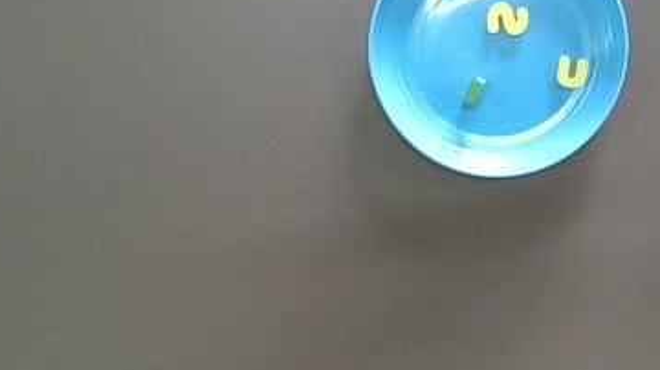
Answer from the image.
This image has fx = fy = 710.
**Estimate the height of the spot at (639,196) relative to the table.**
Its height is 0.000 meters.

